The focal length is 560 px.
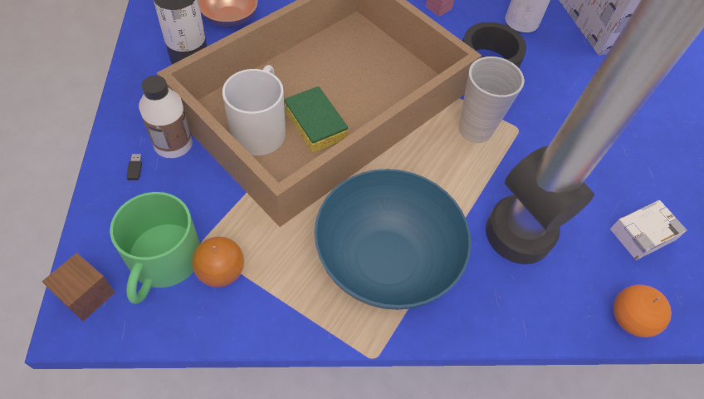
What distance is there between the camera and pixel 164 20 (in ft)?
2.570

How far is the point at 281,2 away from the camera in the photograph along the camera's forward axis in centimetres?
96.3

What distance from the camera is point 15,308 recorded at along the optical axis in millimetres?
1402

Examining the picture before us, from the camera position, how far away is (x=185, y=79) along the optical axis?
30.72 inches

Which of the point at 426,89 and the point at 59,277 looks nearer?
the point at 59,277

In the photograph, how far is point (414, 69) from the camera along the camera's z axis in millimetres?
891

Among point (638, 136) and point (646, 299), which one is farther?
point (638, 136)

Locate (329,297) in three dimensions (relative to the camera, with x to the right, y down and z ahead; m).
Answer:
(-0.028, 0.119, 0.676)

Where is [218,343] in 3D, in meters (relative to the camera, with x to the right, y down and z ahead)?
(-0.153, 0.165, 0.638)

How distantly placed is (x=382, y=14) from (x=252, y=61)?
22.9cm

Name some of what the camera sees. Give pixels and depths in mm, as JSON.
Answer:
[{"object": "cup", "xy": [486, 105], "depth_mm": 742}, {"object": "box", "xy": [647, 229], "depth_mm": 727}, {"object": "bowl", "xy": [392, 238], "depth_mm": 721}, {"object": "block", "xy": [79, 286], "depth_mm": 615}]

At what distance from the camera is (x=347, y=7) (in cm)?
93.2

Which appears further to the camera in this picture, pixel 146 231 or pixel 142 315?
pixel 146 231

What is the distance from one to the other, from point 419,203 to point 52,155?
1365 millimetres

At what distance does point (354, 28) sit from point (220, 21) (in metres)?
0.218

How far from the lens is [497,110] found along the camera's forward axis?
29.58 inches

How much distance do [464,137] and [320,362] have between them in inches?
15.37

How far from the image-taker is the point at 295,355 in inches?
25.05
